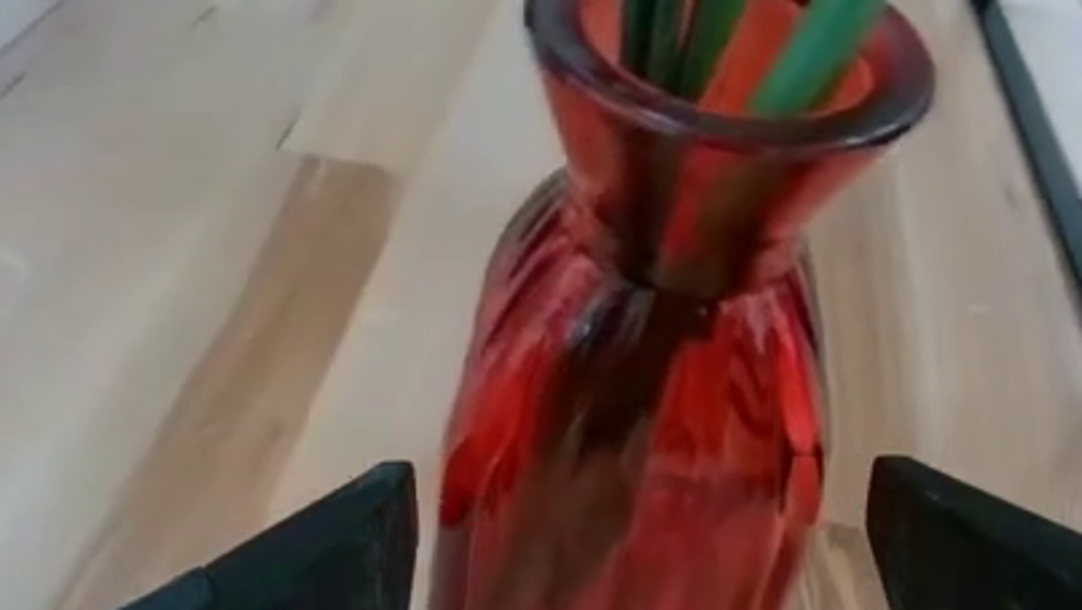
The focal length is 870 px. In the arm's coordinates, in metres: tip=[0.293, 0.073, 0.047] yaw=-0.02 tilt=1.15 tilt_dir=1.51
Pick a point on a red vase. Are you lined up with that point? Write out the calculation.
Red vase: pixel (634, 433)
Spot straight below the gripper: (652, 498)
Gap right in the picture ≈ -0.005 m
Gap up in the picture ≈ -0.002 m
Picture right, in the arm's axes = (cos(yaw), sin(yaw)) = (cos(-0.02), sin(-0.02)) = (1.000, -0.020)
Picture up, in the arm's axes = (-sin(yaw), cos(yaw)) = (0.020, 1.000)
Move = gap right * picture right + gap up * picture up = -0.005 * (1.000, -0.020) + (-0.002) * (0.020, 1.000) = (-0.005, -0.002) m
Goal = tip + move = (0.293, 0.073) + (-0.005, -0.002) = (0.288, 0.071) m
Distance to move = sqrt((-0.005)^2 + (-0.002)^2) = 0.005 m
Lined up (within 0.02 m)? 0.005 < 0.02, so yes
